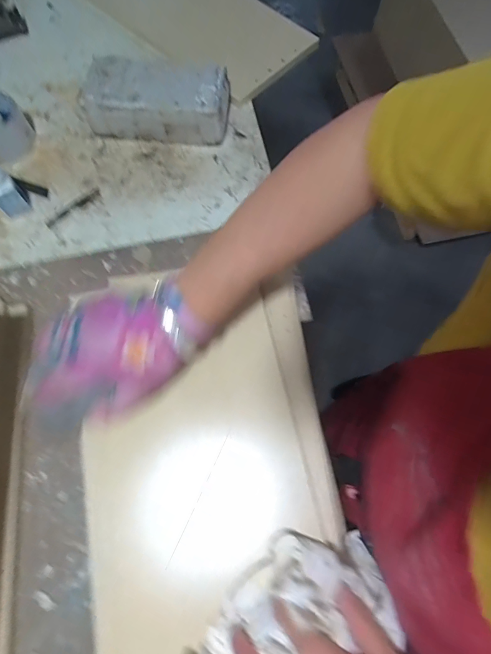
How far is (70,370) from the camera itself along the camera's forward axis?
0.995ft

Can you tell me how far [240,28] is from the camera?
2.452ft

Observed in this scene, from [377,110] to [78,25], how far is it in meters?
0.73

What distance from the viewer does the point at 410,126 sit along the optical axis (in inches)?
9.29

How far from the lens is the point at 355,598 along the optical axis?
0.29 meters

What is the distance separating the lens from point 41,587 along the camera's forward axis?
0.37 metres

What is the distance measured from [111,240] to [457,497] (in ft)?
1.62

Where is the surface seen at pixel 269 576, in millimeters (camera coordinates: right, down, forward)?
(19, 197, 294)

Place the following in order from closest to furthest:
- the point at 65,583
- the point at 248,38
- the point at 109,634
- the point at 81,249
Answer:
the point at 109,634
the point at 65,583
the point at 81,249
the point at 248,38

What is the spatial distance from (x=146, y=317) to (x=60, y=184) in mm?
390

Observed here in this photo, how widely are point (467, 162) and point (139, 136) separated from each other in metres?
0.52

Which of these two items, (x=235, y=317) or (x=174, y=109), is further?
(x=174, y=109)

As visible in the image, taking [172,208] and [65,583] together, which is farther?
[172,208]

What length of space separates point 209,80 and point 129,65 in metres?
0.12

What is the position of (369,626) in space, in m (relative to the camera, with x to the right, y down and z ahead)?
(0.093, 0.223, 0.276)

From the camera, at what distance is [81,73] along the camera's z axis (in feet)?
2.10

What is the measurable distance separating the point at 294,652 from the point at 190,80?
2.182ft

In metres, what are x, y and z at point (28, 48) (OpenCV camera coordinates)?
(-0.390, -0.500, 0.666)

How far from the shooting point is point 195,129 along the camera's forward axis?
0.55 m

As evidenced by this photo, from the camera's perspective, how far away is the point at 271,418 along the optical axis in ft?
1.40

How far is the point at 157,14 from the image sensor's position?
3.248 ft

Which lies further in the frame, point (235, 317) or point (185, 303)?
point (235, 317)

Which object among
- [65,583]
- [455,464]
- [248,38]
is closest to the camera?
[455,464]
